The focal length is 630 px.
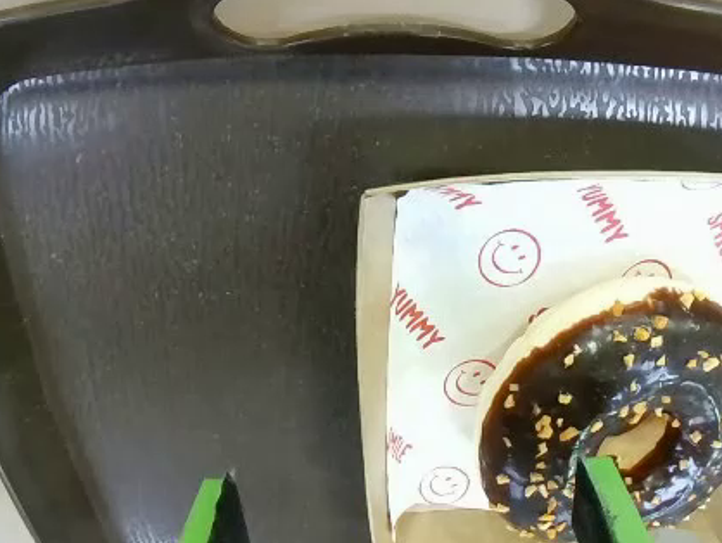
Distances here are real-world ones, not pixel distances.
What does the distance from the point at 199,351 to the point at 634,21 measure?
0.16 metres

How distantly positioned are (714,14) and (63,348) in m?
0.22

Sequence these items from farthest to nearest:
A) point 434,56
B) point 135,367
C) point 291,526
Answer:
point 291,526
point 135,367
point 434,56

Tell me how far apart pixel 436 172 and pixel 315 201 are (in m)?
0.04

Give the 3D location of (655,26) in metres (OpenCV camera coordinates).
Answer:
(0.074, -0.063, 0.139)

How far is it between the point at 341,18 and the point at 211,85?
4.0cm

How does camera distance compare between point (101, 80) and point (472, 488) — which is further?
point (472, 488)

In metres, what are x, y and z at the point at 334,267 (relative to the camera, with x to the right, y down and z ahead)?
(-0.008, -0.001, 0.187)

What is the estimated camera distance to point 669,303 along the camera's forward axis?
0.16 m

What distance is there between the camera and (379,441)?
0.647 feet

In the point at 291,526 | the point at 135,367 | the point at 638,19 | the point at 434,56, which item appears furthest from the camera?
the point at 291,526

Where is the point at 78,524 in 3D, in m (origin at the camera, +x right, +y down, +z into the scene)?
(-0.123, 0.106, 0.236)

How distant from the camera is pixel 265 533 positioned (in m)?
0.24

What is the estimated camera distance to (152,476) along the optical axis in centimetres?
22.8

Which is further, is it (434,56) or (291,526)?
(291,526)

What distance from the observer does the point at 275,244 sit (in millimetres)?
184

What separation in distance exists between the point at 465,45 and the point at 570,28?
0.092 feet

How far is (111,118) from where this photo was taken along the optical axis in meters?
0.17

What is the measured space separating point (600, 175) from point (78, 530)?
9.63 inches

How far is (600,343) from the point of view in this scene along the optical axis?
6.17 inches

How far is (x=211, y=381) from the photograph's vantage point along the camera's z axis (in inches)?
8.15

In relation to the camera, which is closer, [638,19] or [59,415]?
[638,19]

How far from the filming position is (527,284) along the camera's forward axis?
0.564 feet
